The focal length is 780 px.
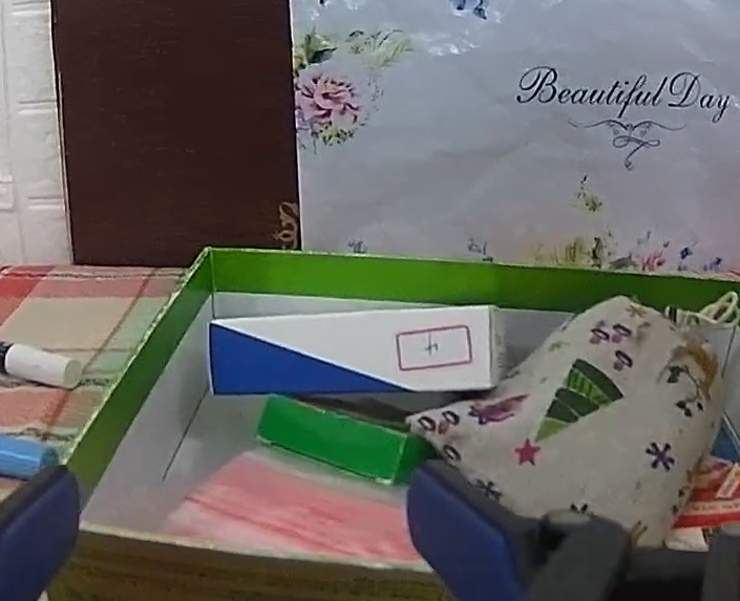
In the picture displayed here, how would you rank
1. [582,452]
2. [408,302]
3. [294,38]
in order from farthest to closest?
[294,38], [408,302], [582,452]

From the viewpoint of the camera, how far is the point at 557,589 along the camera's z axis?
79 mm

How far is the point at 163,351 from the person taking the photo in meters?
0.30

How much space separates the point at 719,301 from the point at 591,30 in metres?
0.26

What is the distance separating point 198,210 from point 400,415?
28.8 centimetres

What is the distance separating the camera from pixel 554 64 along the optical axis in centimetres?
51.4

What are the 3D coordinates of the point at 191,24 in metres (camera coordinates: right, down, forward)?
(-0.116, -0.186, 0.492)

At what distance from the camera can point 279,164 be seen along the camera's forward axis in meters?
0.53

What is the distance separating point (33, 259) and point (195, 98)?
7.36 inches

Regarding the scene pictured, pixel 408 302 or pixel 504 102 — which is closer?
pixel 408 302

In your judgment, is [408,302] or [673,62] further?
[673,62]

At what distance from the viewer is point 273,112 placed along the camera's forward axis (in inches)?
20.31

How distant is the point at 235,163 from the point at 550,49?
0.23 m

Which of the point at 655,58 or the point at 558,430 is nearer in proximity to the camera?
the point at 558,430

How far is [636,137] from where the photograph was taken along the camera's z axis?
537 mm

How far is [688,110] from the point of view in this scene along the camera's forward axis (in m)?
0.53

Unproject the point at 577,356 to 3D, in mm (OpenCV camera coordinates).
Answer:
(80, 21, 292)

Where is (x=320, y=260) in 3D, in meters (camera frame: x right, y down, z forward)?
(-0.023, -0.019, 0.372)

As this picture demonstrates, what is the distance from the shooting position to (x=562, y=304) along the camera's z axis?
37.3cm

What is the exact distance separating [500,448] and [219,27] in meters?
0.35

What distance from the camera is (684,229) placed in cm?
56.6

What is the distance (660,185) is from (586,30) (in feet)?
0.42

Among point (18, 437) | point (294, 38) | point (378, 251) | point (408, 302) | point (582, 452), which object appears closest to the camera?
point (582, 452)
